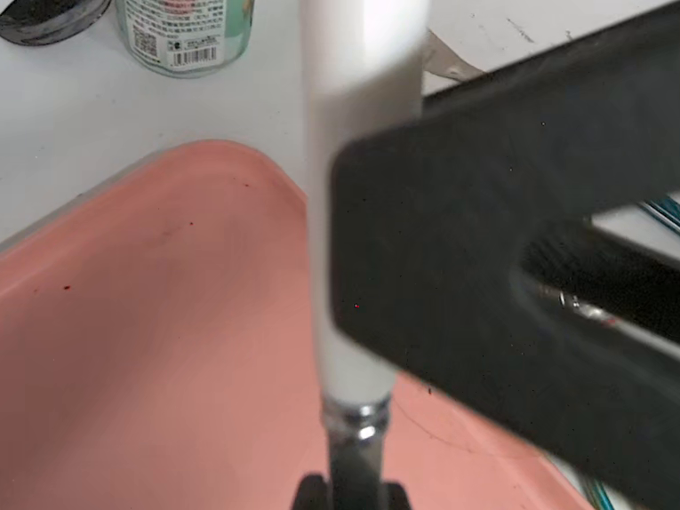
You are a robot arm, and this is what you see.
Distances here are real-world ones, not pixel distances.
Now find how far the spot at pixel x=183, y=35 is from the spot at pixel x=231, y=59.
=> Roughly 33 mm in a straight line.
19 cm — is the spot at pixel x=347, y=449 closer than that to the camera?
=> yes
